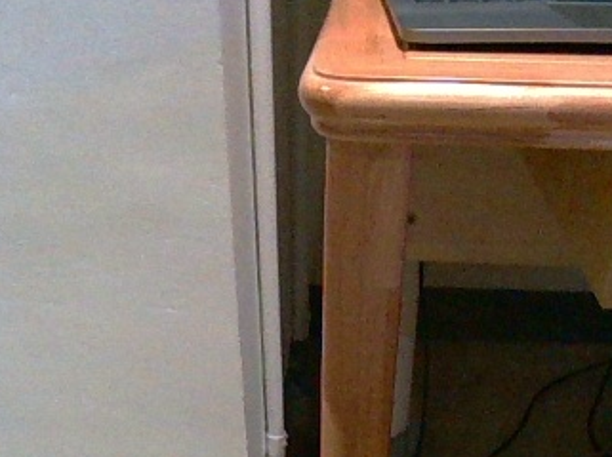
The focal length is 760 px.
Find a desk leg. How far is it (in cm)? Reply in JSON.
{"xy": [365, 174], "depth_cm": 33.4}
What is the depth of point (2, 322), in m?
0.74
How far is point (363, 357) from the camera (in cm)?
38.8
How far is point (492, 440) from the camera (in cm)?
130.0
